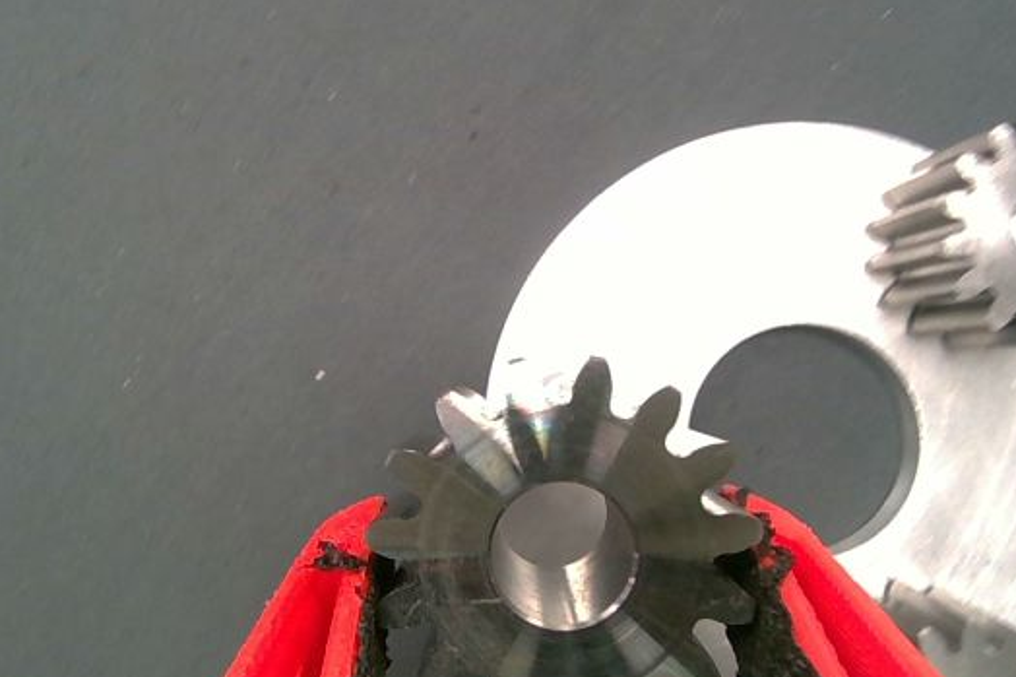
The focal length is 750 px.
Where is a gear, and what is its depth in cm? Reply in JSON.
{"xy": [611, 580], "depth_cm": 7.9}
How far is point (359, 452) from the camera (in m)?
0.164
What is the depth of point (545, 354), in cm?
15.9
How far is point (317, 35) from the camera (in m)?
0.166
